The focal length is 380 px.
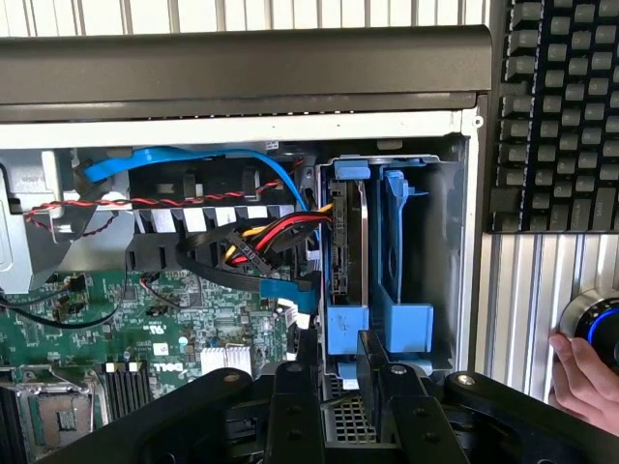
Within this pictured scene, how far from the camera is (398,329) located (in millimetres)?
200

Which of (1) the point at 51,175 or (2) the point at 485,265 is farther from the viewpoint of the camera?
(2) the point at 485,265

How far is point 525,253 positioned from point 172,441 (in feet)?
1.197

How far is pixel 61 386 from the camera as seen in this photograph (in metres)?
0.346

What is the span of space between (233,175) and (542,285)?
31.3 centimetres

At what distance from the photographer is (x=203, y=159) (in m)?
0.235

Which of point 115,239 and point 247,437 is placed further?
point 115,239

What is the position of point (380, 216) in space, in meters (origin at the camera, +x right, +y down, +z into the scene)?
(0.043, -0.012, 0.231)

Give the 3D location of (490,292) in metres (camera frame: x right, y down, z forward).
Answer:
(0.175, 0.054, 0.365)

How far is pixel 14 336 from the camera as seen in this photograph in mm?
346

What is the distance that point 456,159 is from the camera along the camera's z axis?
0.182 meters

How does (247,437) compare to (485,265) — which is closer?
(247,437)

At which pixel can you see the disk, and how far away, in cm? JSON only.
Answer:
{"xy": [346, 243], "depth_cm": 19.3}

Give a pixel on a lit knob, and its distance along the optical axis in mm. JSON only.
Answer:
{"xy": [592, 324], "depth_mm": 348}

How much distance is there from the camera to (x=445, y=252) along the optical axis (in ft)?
0.690

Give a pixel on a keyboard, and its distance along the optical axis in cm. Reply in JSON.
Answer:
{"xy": [557, 105], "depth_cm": 29.7}

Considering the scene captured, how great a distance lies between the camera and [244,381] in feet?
0.312

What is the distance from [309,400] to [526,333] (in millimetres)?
367

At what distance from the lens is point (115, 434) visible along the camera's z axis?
0.244ft

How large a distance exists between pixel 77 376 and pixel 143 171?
23.6 centimetres
